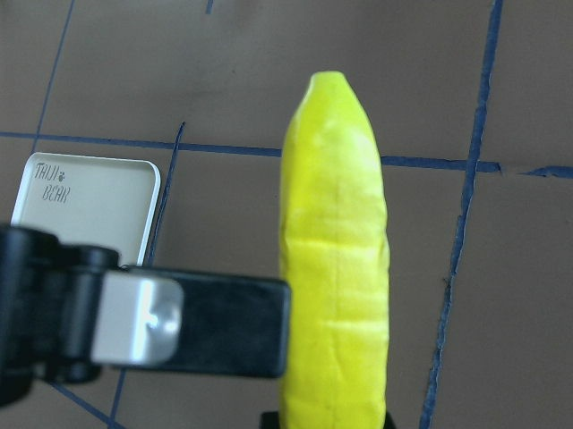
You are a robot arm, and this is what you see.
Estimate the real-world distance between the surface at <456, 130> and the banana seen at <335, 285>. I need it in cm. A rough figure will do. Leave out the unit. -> 33
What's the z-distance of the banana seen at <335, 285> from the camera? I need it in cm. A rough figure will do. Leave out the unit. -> 12
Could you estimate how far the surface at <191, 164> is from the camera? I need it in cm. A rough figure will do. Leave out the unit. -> 58
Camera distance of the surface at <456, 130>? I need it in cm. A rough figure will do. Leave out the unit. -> 40
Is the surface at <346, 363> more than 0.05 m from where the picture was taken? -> Yes.
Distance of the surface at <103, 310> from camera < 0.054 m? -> No.
